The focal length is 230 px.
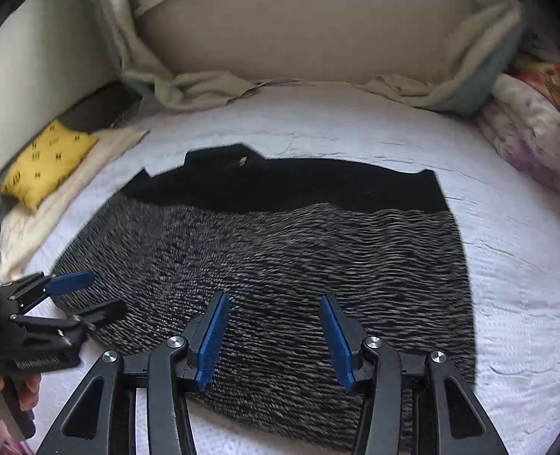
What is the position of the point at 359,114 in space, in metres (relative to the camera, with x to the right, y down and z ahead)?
(0.185, -0.264, 0.466)

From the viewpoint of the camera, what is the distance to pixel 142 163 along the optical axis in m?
0.459

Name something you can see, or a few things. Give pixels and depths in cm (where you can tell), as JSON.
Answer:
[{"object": "large knit sweater", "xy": [293, 254], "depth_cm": 22.0}, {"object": "white bed sheet", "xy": [349, 127], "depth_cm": 41.8}, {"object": "yellow patterned pillow", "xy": [50, 160]}]

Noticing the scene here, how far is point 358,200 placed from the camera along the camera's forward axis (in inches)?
9.75

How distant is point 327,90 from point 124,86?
3.296 feet

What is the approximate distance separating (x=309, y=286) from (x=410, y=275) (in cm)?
9.1

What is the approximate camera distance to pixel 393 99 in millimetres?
538

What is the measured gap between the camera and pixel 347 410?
0.115m

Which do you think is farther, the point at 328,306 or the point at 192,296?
the point at 192,296

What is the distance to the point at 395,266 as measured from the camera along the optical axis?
0.185 metres

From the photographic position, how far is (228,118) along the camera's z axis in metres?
0.530

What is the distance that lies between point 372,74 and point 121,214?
0.821 meters

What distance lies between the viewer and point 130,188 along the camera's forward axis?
33.5 cm

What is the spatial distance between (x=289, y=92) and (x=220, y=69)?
33.5cm

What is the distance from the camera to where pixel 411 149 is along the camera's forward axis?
339mm

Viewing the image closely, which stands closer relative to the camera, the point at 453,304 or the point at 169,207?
the point at 453,304

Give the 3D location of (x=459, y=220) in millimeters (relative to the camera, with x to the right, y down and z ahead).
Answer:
(226, -13, 226)
